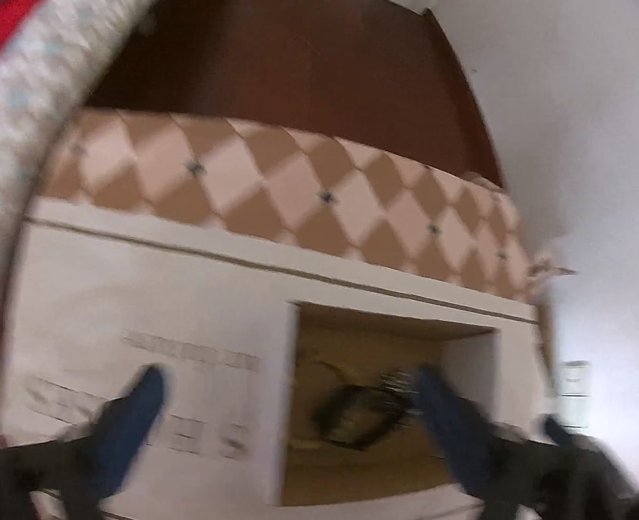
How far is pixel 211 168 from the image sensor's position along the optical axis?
260 millimetres

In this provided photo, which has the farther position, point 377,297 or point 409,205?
point 409,205

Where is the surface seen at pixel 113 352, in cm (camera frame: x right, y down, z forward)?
(-15.1, 6.8, 19.1)

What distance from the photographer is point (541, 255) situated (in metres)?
0.600

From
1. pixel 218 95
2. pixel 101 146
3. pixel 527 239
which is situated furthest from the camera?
pixel 527 239

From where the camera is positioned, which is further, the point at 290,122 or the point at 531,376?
the point at 290,122

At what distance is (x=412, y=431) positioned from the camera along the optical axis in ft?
0.828

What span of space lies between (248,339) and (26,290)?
0.196 metres

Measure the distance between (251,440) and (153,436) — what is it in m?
0.075

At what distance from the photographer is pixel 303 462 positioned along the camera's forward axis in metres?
0.213

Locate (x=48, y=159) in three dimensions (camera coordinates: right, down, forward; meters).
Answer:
(-0.303, -0.122, 0.248)

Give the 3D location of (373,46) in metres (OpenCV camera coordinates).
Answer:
(0.262, -0.955, 1.180)

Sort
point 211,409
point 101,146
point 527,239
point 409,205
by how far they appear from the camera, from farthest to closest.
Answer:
point 527,239, point 409,205, point 101,146, point 211,409

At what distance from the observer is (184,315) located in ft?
0.719

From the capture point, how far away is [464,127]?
120.3 cm

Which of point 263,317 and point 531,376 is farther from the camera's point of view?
point 531,376

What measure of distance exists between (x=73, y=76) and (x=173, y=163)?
231mm

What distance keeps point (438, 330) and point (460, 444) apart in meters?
0.173

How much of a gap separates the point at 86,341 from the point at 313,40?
1302 mm

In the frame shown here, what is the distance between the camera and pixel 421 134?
3.508 feet

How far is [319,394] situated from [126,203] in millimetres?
223

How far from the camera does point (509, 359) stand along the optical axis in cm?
32.1

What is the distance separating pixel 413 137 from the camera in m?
1.049
